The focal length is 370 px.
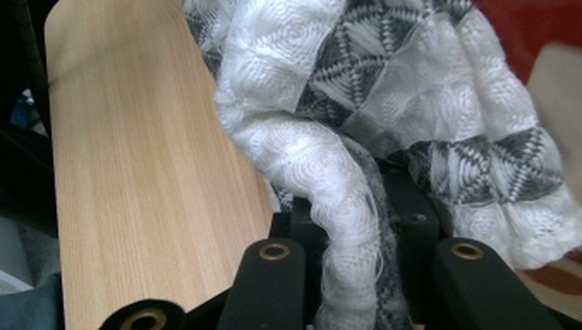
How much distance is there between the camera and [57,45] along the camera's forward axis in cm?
29.0

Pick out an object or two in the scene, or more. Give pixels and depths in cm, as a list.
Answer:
- cloth [385,97]: 7.9 cm
- desk [145,165]: 20.7 cm

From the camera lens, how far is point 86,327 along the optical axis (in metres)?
0.184

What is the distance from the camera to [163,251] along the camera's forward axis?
0.182 metres

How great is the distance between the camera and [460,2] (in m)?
0.074

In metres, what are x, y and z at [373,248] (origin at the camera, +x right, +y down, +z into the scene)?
(0.016, 0.016, 0.071)

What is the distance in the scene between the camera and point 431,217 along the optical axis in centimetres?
7.7

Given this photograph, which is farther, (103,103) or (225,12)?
(103,103)

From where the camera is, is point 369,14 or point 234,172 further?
point 234,172

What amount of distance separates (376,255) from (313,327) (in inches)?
0.78

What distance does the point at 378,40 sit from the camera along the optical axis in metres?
0.073

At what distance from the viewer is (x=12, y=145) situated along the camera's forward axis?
0.282 metres

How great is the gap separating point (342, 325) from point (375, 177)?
3.1 cm

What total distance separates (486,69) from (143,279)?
0.556 ft

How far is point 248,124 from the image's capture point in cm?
8.2

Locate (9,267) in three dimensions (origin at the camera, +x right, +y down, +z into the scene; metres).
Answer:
(-0.763, 0.279, 1.061)

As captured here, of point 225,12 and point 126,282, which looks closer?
point 225,12
